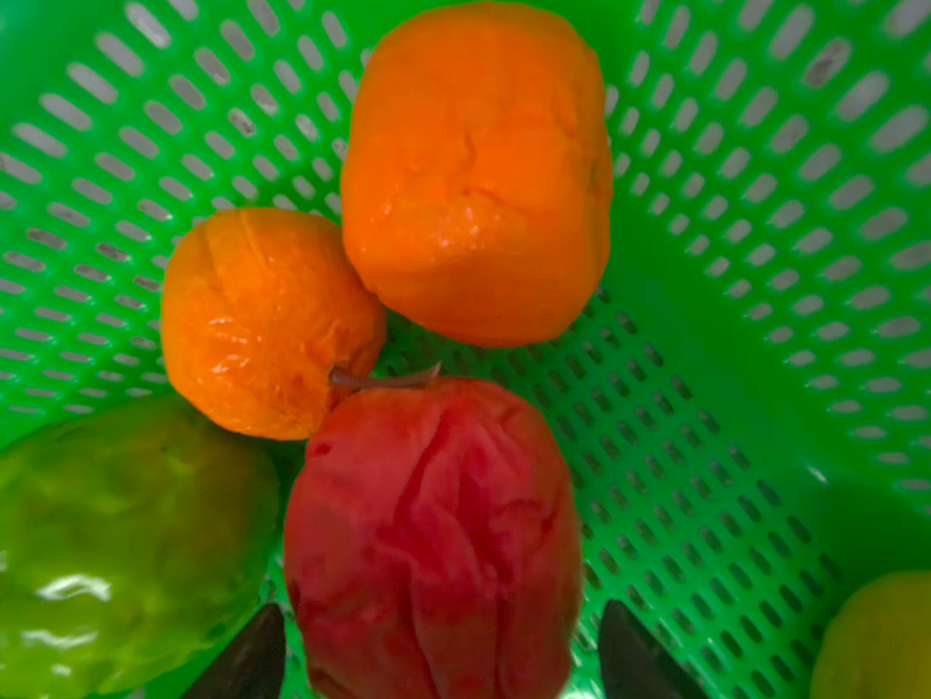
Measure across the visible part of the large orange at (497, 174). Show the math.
Physical size ~ 5.5 cm
Edge pixels: (342, 174), (611, 174)
Size in pixels = 611 - 342 = 269 px
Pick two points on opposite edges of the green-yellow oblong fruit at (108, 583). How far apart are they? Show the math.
Physical size ~ 6.1 cm
Edge pixels: (62, 422), (138, 685)
Size in pixels = sqrt((138 - 62)**2 + (685 - 422)**2) = 274 px
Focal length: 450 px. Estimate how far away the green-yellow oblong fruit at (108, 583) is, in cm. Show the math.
Depth = focal length * physical size / size in pixels = 450 * 6.1 / 274 = 10.0 cm
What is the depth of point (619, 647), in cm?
8.4
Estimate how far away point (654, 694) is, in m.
0.070
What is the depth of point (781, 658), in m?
0.122
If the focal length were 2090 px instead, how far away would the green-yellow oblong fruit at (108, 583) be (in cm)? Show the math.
Depth = focal length * physical size / size in pixels = 2090 * 6.1 / 274 = 46.5 cm
